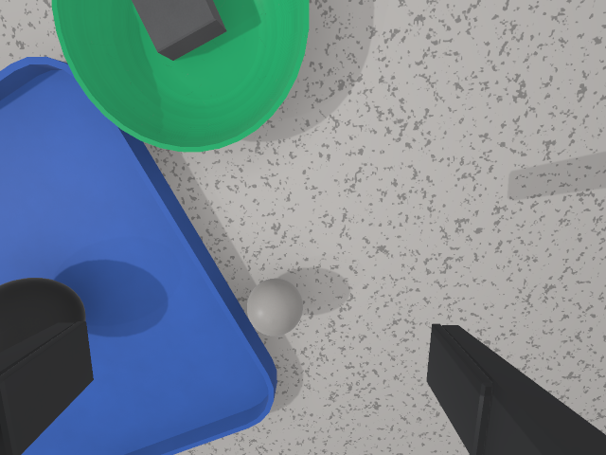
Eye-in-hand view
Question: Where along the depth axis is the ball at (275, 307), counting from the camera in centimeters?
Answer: It's about 20.5 cm away.

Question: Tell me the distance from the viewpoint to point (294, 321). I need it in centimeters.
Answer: It's 21.3 cm away.

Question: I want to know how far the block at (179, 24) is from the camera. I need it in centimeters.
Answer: 17.5 cm from the camera.

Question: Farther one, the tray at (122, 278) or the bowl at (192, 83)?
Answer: Looks like the tray.

